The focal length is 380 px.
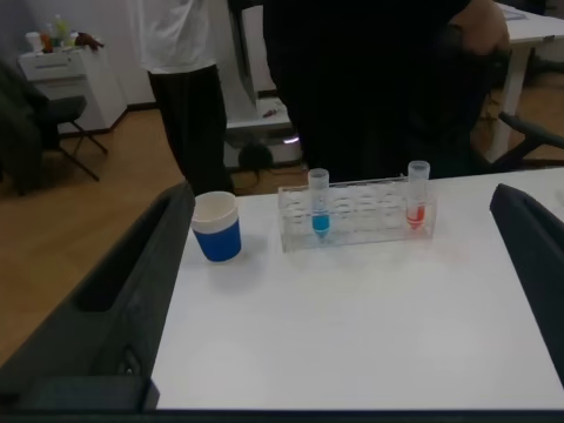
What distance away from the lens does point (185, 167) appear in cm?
177.7

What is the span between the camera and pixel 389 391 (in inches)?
15.37

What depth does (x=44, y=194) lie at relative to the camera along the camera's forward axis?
7.631ft

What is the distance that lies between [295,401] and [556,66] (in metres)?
3.461

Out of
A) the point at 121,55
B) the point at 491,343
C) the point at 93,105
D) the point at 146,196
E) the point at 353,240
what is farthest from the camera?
the point at 121,55

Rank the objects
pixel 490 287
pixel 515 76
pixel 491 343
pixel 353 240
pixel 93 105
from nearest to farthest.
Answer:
1. pixel 491 343
2. pixel 490 287
3. pixel 353 240
4. pixel 515 76
5. pixel 93 105

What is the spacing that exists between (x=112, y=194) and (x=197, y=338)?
1980 millimetres

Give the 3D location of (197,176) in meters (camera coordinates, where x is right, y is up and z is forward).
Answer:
(-0.380, 0.159, 1.774)

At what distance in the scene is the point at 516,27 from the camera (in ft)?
5.400

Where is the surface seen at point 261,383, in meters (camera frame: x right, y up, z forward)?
(-0.022, -0.189, 0.419)

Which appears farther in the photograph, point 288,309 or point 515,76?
point 515,76

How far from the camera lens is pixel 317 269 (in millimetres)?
553

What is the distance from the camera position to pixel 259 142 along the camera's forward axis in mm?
2238

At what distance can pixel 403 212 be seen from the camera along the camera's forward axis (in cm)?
58.4

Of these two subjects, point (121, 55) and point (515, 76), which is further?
point (121, 55)

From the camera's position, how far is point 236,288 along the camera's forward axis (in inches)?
21.39

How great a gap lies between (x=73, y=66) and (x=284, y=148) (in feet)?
5.580

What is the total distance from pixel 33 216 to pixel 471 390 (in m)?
2.339

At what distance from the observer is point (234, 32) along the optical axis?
1912mm

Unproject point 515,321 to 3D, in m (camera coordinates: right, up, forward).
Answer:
(0.284, -0.134, 0.438)

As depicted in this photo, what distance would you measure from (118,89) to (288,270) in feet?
10.733

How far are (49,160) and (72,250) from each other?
1171mm
